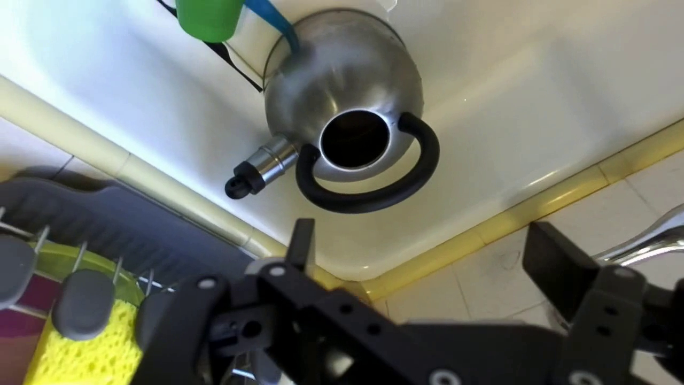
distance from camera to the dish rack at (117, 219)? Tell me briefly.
Somewhere near 36.7 cm.

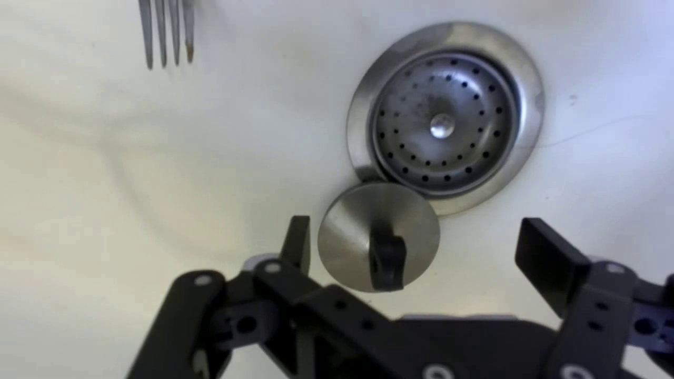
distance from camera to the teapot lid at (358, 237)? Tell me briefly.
Somewhere near 23.7 cm.

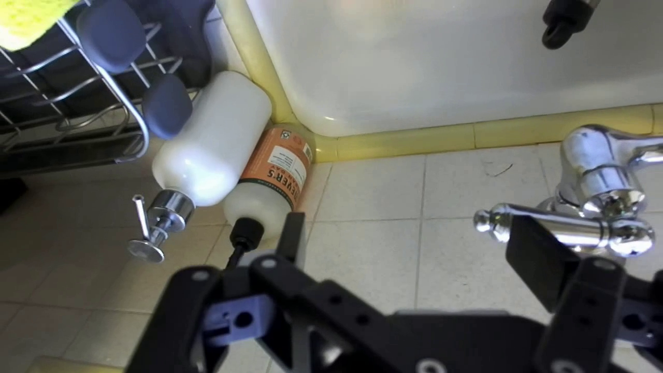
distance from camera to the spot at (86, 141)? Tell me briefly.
Somewhere near 38.6 cm.

